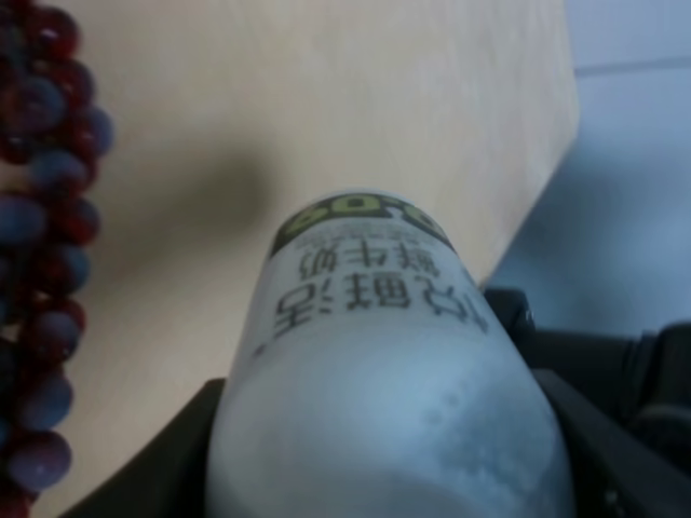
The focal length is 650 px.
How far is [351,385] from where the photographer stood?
3.22 inches

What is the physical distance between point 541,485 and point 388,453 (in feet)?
0.07

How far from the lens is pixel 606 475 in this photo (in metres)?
0.09

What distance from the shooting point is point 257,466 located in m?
0.08

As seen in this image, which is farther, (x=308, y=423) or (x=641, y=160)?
(x=641, y=160)

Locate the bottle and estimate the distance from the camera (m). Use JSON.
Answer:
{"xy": [378, 400], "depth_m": 0.081}

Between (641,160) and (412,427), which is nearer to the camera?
(412,427)

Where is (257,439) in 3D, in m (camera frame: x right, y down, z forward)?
(-0.012, 0.022, 0.082)

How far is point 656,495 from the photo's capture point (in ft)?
0.27

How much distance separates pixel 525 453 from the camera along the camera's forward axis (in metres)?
0.08

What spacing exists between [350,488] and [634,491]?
36 mm

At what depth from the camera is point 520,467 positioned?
3.23 inches

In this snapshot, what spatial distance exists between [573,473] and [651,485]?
1.4 cm

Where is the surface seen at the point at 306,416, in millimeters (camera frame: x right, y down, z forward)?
(-6, 19, 81)

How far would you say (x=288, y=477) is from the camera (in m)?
0.08

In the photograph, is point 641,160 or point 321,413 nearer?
point 321,413

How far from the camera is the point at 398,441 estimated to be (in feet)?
0.26
